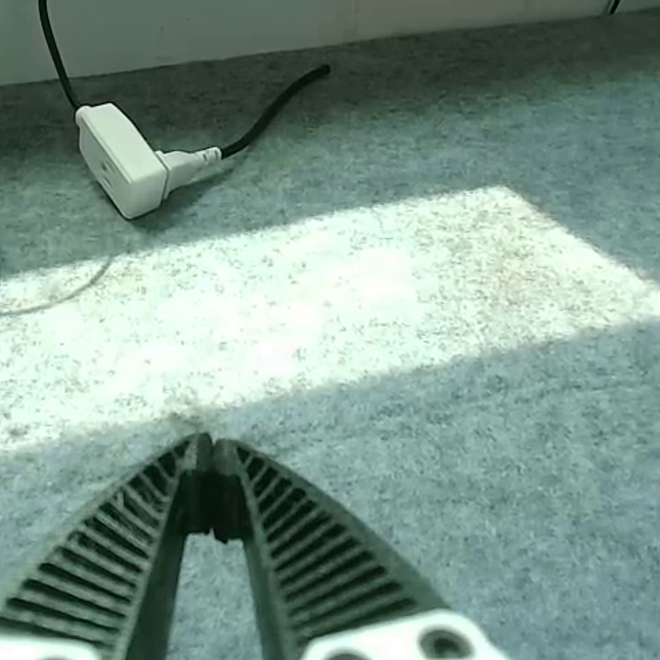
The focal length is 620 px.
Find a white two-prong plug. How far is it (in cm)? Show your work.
Position in the image: (136, 175)
Opposite edges: (111, 103), (175, 189)
Span in pixels = √((175 − 111)² + (189 − 103)²) = 107 px
Physical span ≈ 5.0 cm
Depth = focal length × physical span / span in pixels = 620 × 5.0 / 107 = 29.0 cm
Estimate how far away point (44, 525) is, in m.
0.198
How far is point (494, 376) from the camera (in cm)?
23.8
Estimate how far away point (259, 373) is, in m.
0.239
